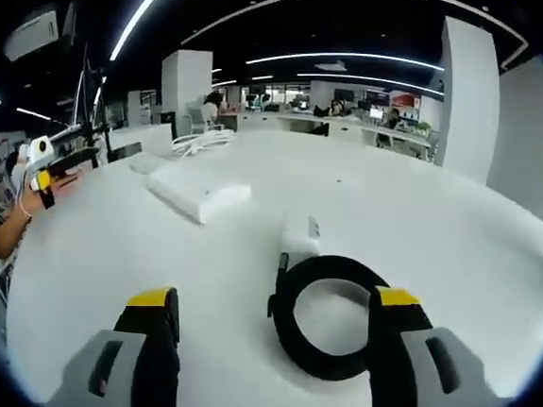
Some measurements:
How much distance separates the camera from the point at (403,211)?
Its depth is about 28.1 cm.
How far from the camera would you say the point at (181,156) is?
It's about 53.7 cm away.
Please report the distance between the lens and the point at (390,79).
It's about 360.5 cm away.
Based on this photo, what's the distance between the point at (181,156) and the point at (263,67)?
545.5 cm or so.
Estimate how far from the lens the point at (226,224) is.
It's roughly 25.2 cm from the lens.
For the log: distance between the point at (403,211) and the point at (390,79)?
About 530.6 cm, straight-line.
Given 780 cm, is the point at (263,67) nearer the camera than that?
Yep.
